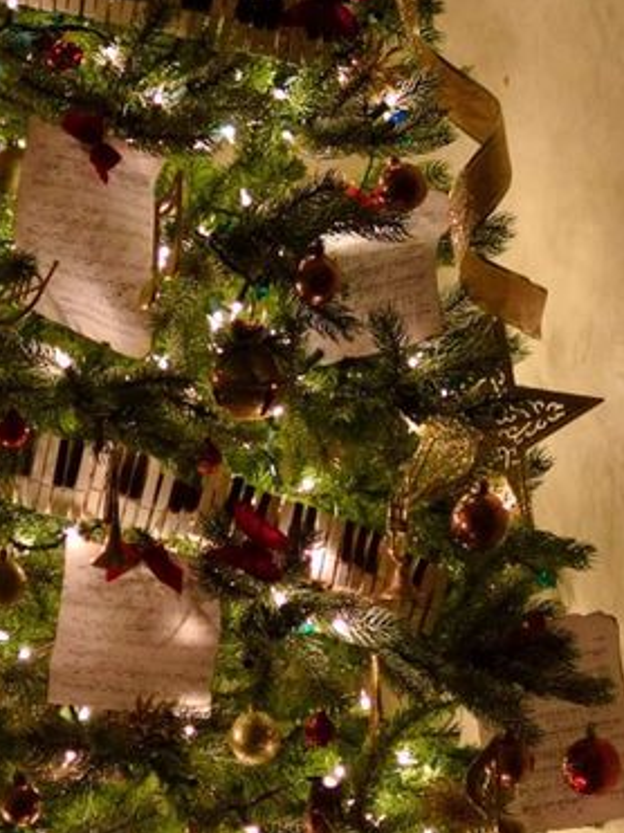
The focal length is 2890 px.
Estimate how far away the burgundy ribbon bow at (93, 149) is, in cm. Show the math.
Edge pixels: (68, 109), (114, 169)
Actual size ≈ 7.2 cm
Size in pixels = √((114 − 68)² + (169 − 109)²) = 76 px
Depth = focal length × actual size ÷ size in pixels = 2890 × 7.2 ÷ 76 = 273.8 cm
